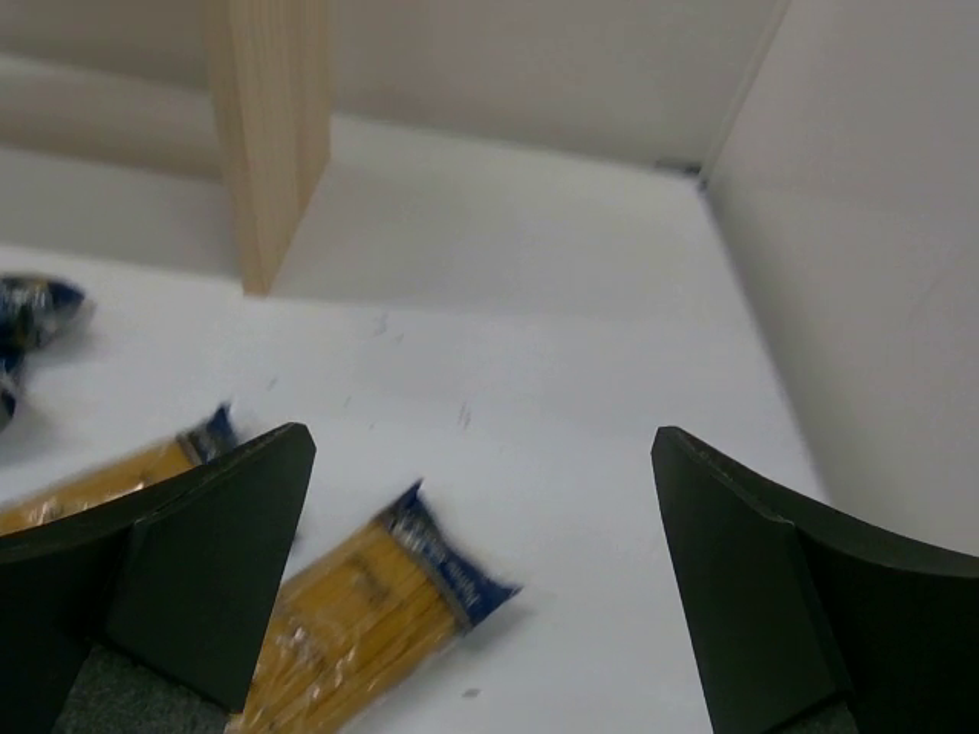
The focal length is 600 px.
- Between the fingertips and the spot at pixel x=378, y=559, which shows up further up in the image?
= the fingertips
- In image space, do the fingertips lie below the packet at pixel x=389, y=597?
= no
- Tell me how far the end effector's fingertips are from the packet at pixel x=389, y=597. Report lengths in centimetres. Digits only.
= 14.4
